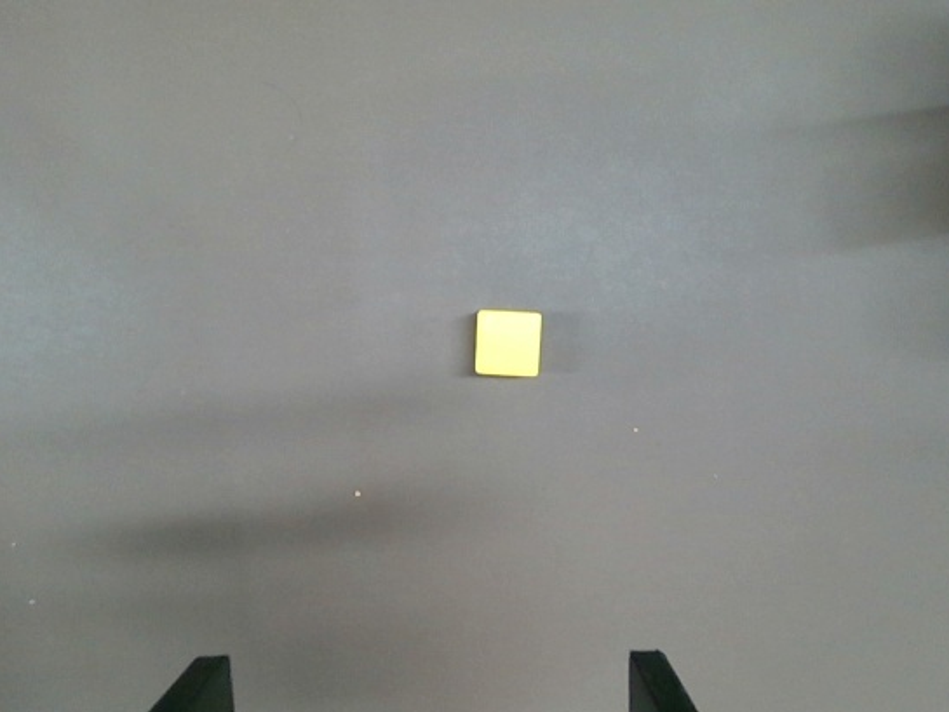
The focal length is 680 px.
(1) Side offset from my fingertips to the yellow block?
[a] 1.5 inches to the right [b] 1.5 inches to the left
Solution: a
